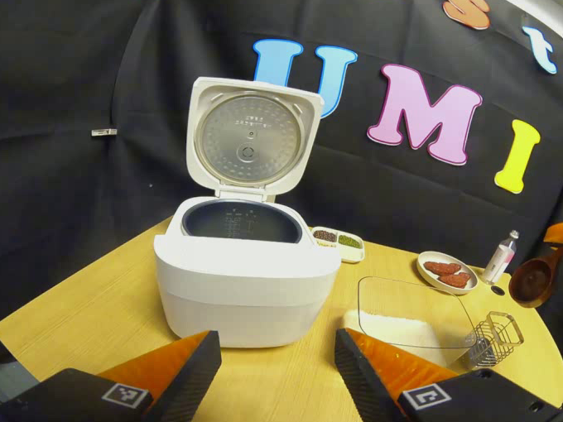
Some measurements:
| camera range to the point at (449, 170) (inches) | 29.0 |
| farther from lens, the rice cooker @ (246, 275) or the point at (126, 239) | point at (126, 239) |
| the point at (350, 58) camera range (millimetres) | 672 |
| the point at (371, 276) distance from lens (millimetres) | 604 |
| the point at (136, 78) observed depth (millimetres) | 748 |
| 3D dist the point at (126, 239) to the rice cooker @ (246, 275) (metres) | 0.907 |
